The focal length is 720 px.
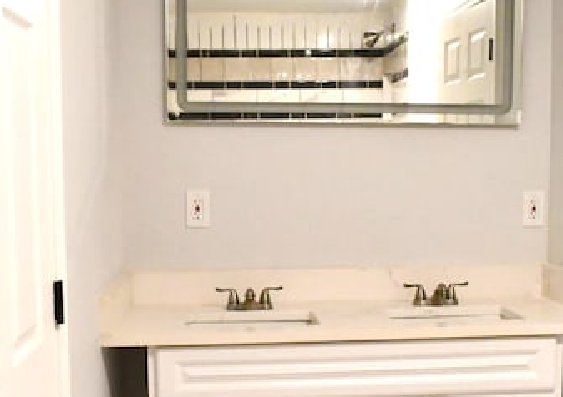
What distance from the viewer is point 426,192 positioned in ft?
8.27

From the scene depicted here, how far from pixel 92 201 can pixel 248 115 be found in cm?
72

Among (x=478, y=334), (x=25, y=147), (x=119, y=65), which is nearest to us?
(x=25, y=147)

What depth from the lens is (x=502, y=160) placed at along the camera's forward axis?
2.52 metres

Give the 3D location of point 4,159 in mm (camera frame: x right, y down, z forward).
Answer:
(-473, -66, 1263)

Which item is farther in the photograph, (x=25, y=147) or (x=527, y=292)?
(x=527, y=292)

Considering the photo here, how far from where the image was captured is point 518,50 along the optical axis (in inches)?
97.9

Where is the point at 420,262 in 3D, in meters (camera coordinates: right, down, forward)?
(0.50, 0.23, 2.53)

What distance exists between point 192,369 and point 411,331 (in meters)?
0.64

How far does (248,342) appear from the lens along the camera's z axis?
6.61ft

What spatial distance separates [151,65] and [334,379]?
1204mm

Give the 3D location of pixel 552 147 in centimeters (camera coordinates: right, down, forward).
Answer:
(96, -18, 250)

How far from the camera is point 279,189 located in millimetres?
2494

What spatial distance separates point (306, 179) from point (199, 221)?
1.30ft

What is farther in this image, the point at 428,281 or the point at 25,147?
the point at 428,281

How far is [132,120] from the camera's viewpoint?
2.45 m

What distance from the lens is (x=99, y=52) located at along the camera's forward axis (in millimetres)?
2095

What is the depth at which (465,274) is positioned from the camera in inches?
98.9

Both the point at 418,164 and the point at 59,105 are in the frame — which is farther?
the point at 418,164

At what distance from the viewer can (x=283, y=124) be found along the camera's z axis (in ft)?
8.15

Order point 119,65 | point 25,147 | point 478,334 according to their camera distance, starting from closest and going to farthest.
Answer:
1. point 25,147
2. point 478,334
3. point 119,65

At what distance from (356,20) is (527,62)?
0.62 metres

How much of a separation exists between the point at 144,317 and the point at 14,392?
97cm
